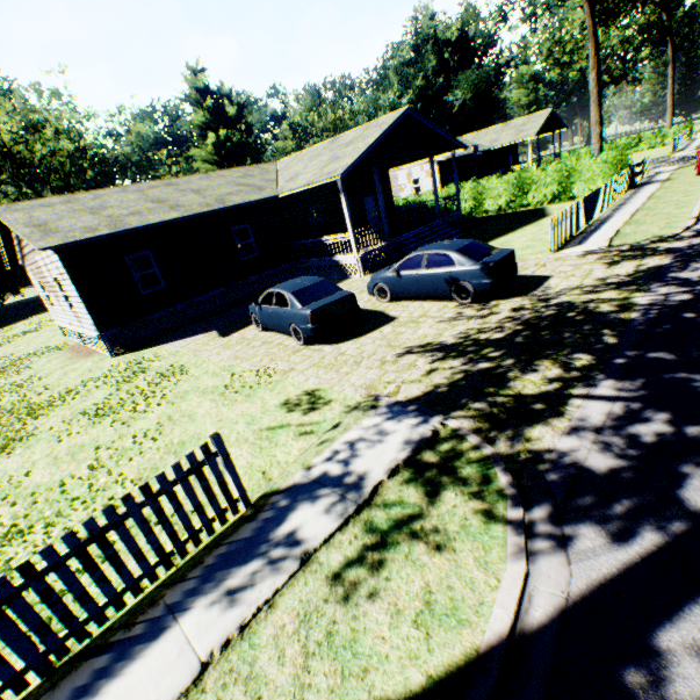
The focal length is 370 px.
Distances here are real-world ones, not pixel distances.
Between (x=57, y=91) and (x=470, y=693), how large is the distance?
7765 centimetres

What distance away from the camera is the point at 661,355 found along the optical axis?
6.32 meters

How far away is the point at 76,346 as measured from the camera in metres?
19.0

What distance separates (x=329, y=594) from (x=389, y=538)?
0.88 m

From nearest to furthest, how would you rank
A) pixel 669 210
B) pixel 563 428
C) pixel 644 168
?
pixel 563 428 < pixel 669 210 < pixel 644 168

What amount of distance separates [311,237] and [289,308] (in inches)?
472

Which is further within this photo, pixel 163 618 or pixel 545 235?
pixel 545 235

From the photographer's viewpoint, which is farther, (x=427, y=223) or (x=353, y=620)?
(x=427, y=223)

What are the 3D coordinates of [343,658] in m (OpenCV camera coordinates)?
(-0.06, 2.70, 3.20)

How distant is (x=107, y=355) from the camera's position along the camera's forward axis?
15.6m

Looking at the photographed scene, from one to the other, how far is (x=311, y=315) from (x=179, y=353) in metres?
6.15

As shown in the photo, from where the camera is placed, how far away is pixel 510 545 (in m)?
3.80

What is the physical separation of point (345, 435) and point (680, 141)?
50.5m

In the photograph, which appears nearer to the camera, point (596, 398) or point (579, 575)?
point (579, 575)

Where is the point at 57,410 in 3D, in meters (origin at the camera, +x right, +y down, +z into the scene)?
(-8.69, 1.80, 10.95)

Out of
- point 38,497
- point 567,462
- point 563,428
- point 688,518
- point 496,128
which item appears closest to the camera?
point 688,518

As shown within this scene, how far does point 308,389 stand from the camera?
8.33m

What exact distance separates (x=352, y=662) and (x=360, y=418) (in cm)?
374

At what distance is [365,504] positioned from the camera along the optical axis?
15.6 ft

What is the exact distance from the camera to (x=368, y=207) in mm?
24807

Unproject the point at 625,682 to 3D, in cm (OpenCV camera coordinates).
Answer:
(204, 247, 274)

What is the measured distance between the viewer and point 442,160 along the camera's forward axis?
1439 inches

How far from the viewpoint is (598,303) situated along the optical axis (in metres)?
8.69
